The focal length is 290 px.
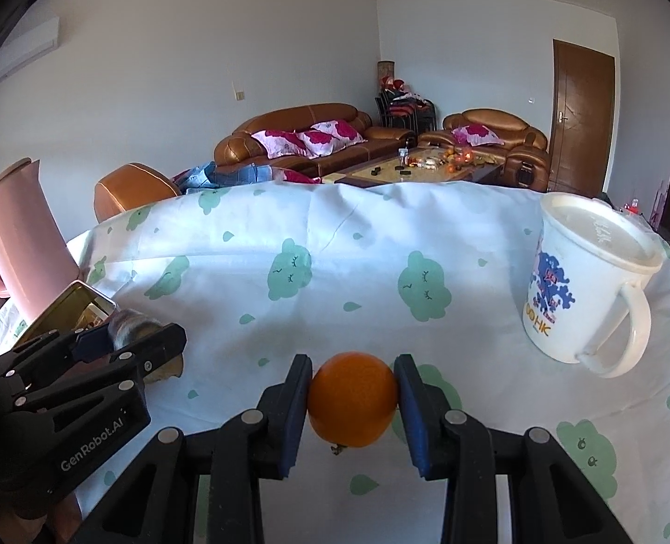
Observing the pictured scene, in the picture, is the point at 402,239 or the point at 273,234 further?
the point at 273,234

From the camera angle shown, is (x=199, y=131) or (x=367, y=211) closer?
(x=367, y=211)

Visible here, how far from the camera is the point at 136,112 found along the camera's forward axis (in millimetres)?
1678

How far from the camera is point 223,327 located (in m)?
0.220

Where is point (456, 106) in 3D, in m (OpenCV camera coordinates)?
(1.658, -2.368, 3.271)

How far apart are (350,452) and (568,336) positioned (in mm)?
156

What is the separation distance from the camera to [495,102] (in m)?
2.892

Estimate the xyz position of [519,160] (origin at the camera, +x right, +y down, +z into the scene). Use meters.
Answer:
(1.889, -1.201, 2.343)

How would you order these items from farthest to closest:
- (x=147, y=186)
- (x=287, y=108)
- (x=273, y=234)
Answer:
(x=287, y=108) → (x=147, y=186) → (x=273, y=234)

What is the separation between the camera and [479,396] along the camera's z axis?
0.474ft

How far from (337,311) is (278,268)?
8.6cm

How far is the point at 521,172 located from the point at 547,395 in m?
3.060

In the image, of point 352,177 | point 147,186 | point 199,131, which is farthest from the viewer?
point 199,131

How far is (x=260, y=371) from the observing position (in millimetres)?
180

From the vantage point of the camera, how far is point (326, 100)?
3.139 m

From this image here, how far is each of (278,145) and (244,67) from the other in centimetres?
112.1

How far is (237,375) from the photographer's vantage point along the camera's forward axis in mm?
179

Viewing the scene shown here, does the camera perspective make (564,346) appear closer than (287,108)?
Yes

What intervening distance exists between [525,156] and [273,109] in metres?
2.719

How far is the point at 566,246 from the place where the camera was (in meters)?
0.122

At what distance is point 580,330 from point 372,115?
171.73 inches

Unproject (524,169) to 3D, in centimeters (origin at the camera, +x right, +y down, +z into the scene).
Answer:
(191.9, -109.8, 232.1)

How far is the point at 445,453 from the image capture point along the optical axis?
2.44 inches
